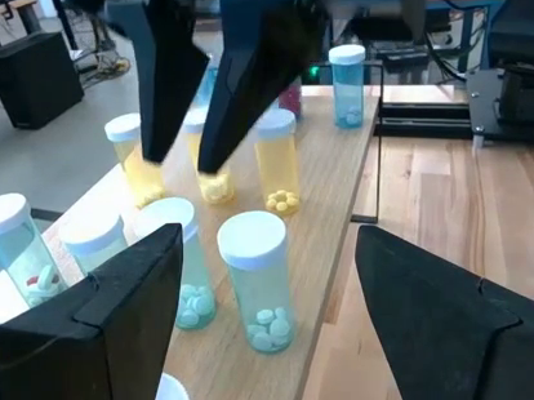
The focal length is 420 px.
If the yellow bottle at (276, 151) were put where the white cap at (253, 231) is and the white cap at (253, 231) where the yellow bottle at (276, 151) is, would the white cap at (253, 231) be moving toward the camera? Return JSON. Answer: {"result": "no"}
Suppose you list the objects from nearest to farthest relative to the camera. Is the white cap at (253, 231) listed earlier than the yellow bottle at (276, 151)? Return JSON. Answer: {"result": "yes"}
